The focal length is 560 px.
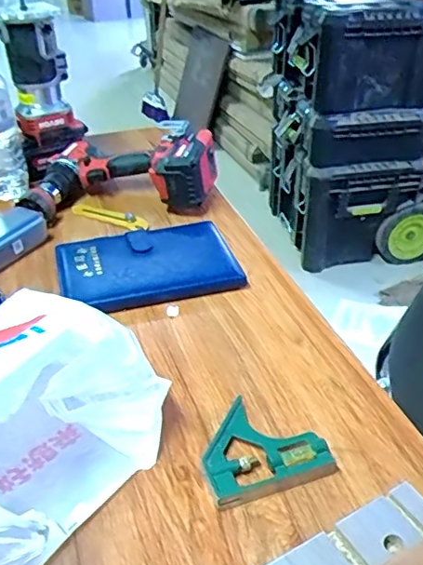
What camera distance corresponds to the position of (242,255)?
711 millimetres

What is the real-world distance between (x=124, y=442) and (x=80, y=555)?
0.305 feet

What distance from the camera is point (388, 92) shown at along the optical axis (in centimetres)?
165.7

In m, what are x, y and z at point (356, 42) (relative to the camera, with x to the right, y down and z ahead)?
(0.395, -0.653, 1.538)

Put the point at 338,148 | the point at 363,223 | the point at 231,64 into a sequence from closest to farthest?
1. the point at 338,148
2. the point at 363,223
3. the point at 231,64

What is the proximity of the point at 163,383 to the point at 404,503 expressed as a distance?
0.677 feet

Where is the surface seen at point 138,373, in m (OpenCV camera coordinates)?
(-0.056, 0.071, 0.429)

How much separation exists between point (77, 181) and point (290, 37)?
1.243m

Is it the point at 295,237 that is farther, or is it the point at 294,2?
the point at 295,237

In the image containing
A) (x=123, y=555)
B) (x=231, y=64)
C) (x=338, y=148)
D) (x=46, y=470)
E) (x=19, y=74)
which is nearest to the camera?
(x=123, y=555)

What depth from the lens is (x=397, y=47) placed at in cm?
158.0

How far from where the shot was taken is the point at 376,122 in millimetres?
1669

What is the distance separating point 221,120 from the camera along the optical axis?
8.945 feet

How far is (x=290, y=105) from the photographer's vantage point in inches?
75.07

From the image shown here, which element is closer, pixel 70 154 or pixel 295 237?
pixel 70 154

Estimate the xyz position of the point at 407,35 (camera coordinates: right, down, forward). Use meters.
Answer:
(0.543, -0.681, 1.564)

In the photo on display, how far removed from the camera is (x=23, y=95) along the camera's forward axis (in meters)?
0.847

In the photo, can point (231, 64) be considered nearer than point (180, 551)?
No

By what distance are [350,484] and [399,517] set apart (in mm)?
52

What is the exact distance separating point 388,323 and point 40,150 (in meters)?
1.216

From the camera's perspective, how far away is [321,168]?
5.640ft

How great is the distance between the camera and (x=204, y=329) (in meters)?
0.601

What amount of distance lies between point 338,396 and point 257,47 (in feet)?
7.850
